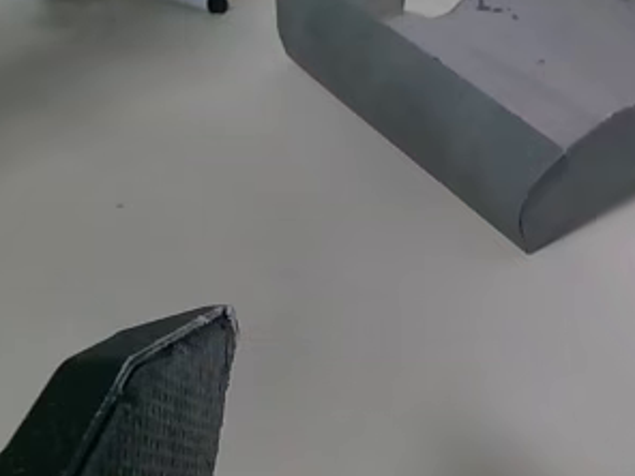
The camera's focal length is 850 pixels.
1. how far is the point at <513, 7> from the point at <464, 170> in real life
I'd say 134 millimetres.
2. how far is the point at <427, 234> from the point at <365, 91> in real life
I'd say 75 millimetres.
3. how far is the point at <185, 346> from the point at <211, 395> in real life
I'd say 9 millimetres.
4. Which is closer to the camera if you compare the point at <185, 346> and the point at <427, 234>?
The point at <185, 346> is in front.
5. Compare the depth of the point at <211, 395> and the point at <365, 91>. Which is farther?
The point at <365, 91>, by depth.
